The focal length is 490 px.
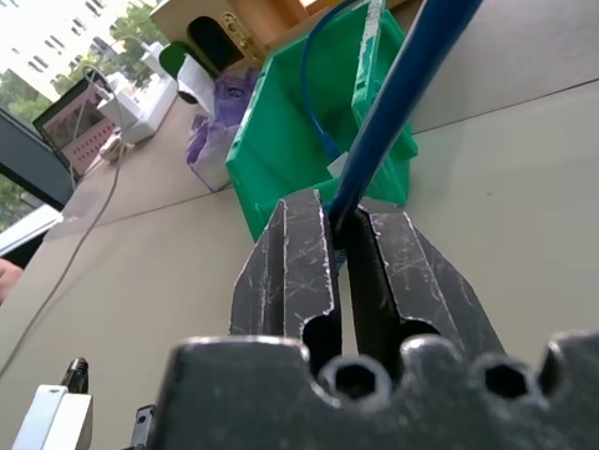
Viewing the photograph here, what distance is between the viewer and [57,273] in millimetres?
675

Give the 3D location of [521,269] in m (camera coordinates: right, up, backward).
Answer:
(0.114, -0.023, -0.249)

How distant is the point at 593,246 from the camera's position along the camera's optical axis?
0.23m

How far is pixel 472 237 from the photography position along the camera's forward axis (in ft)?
0.92

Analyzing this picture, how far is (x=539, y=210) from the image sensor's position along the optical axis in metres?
0.26

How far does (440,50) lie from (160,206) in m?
0.57

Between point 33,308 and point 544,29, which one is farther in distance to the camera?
point 33,308

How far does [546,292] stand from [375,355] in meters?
0.20

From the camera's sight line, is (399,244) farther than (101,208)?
No

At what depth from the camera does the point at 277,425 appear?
0.04 metres

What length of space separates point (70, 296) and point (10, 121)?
1119 millimetres

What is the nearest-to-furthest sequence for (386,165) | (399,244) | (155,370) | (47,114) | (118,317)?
1. (399,244)
2. (386,165)
3. (155,370)
4. (118,317)
5. (47,114)

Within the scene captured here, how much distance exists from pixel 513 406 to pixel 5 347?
0.72 metres

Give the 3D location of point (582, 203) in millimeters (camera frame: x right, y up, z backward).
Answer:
(146, 11, -249)

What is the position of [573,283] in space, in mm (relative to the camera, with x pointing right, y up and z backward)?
(129, -27, -229)

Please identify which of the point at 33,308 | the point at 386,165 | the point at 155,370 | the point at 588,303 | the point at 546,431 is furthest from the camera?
the point at 33,308

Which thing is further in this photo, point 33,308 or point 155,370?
point 33,308

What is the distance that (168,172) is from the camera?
0.64 meters

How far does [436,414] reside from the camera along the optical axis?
4.3 cm

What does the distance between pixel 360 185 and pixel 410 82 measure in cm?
2.0

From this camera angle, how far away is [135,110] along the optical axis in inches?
29.87

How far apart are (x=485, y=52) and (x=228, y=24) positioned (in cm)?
29.7

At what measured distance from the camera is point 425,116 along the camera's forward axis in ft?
1.22
